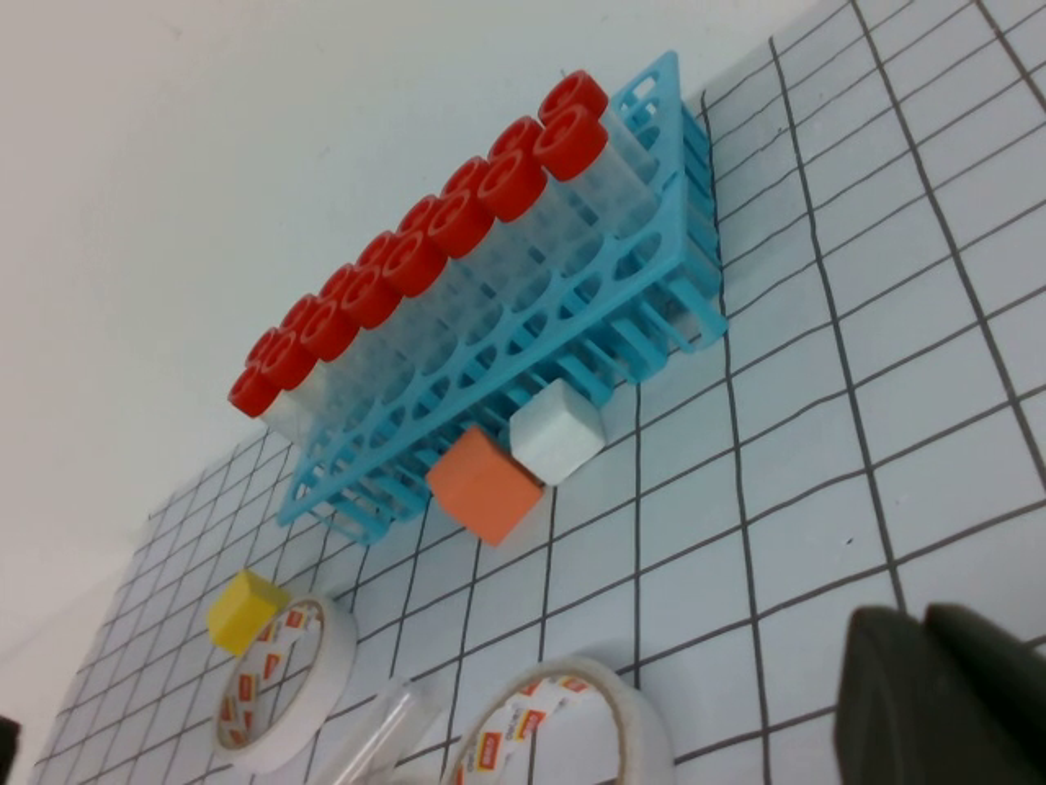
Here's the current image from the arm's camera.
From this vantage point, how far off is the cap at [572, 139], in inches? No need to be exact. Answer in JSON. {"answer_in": 16}
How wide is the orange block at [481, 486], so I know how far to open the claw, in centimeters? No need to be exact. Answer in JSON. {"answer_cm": 5}
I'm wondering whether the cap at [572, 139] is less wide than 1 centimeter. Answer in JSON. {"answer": false}
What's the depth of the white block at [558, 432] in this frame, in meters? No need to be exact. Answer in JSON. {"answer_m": 0.43}
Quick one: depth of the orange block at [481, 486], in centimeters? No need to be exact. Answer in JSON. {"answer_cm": 43}
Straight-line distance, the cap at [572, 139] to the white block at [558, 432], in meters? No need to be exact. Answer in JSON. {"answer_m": 0.12}
